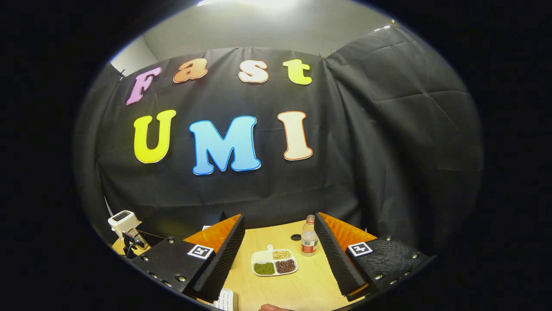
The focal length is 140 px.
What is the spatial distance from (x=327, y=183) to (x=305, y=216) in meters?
0.239

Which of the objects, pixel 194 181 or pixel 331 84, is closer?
pixel 194 181

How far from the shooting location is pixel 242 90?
625 mm

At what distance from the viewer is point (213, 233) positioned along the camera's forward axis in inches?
3.73

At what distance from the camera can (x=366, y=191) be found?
63.6 centimetres

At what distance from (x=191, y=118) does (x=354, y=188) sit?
3.326ft

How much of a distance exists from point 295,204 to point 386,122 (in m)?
0.683

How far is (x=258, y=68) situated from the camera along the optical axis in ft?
2.124

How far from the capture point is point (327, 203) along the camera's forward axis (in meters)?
0.723

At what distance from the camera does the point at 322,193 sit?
72.5 centimetres

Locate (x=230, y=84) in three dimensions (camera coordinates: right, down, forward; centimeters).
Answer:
(-24.5, -45.0, 60.7)

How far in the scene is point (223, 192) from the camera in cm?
58.8

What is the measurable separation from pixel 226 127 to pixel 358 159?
72.8cm

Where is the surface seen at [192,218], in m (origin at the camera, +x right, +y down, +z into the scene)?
(-0.421, 0.335, 0.530)

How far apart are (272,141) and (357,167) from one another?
0.516 metres

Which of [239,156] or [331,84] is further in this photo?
[331,84]

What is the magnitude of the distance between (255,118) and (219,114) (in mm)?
181

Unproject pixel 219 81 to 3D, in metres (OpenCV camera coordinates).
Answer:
(-0.312, -0.475, 0.589)

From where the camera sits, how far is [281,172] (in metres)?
0.667

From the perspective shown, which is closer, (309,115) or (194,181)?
(194,181)

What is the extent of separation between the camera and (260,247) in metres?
0.449
